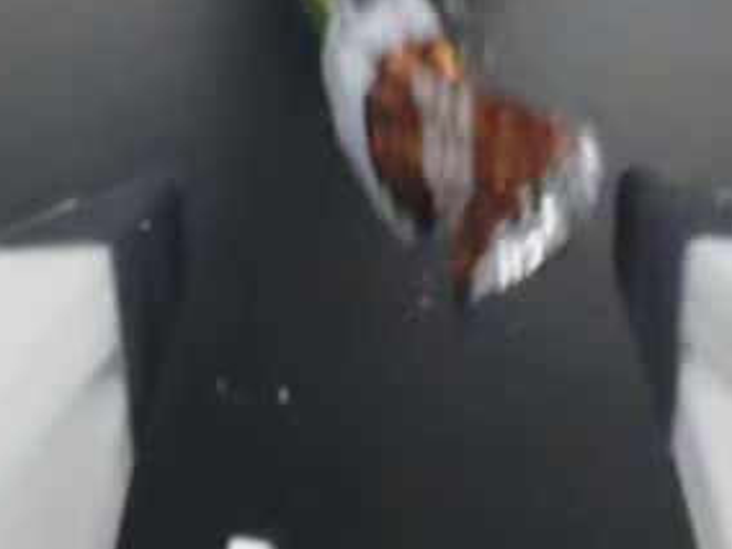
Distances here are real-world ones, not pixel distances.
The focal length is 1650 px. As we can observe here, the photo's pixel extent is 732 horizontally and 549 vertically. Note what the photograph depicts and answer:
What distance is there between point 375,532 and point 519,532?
35 mm

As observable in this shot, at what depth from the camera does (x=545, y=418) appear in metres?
0.414

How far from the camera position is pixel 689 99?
0.516 m

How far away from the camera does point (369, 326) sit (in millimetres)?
425

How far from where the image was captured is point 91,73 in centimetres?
47.3

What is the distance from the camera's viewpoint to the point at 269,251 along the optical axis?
437 mm

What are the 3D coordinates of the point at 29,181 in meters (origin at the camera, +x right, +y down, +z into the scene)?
(-0.089, -0.025, 0.439)

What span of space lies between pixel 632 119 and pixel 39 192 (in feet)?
0.599

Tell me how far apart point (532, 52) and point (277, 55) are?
83 millimetres

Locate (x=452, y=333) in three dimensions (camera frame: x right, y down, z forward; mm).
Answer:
(22, 15, 429)

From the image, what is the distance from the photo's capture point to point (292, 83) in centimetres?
48.5

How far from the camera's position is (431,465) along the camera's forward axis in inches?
15.67

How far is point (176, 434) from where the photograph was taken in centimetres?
39.1

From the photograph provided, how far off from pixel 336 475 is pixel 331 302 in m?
0.054

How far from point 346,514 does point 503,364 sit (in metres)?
0.065

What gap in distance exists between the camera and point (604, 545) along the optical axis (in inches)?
15.41

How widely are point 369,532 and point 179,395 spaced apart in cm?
5.7

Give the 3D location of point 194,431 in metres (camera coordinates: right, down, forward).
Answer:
(-0.040, 0.037, 0.392)
